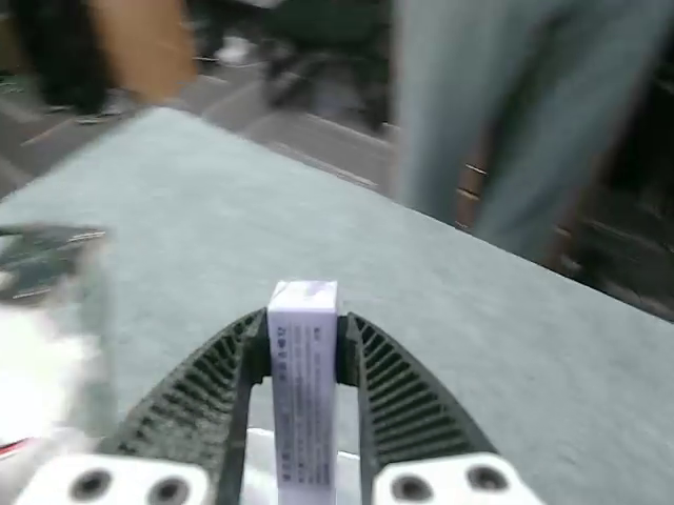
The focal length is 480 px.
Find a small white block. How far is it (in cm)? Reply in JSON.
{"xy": [303, 369], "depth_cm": 12.7}
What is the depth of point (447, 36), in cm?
63.1
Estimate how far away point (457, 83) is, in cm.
67.2
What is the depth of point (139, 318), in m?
0.46
